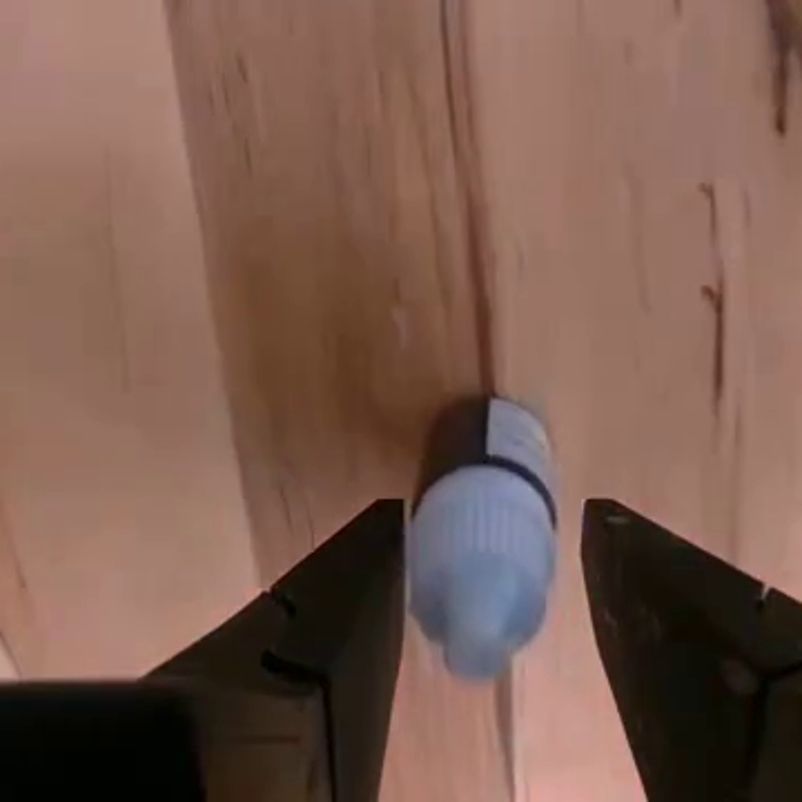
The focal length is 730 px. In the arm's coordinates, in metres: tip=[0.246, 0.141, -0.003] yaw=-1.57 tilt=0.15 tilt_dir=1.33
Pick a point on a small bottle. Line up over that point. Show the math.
Small bottle: pixel (482, 520)
Going straight down, the gripper lands at: (502, 527)
Offset right in the picture ≈ -0.002 m
Offset up in the picture ≈ 0.009 m
Picture right, in the arm's axes = (cos(yaw), sin(yaw)) = (cos(-1.57), sin(-1.57)) = (0.001, -1.000)
Picture up, in the arm's axes = (-sin(yaw), cos(yaw)) = (1.000, 0.001)
Move = offset right × picture right + offset up × picture up = -0.002 × (0.001, -1.000) + 0.009 × (1.000, 0.001) = (0.009, 0.002) m
Target = tip + move = (0.246, 0.141) + (0.009, 0.002) = (0.255, 0.143) m
Distance to move = √(0.009² + 0.002²) = 0.009 m
Lined up before the move (within 0.02 m)? 0.009 < 0.02, so yes
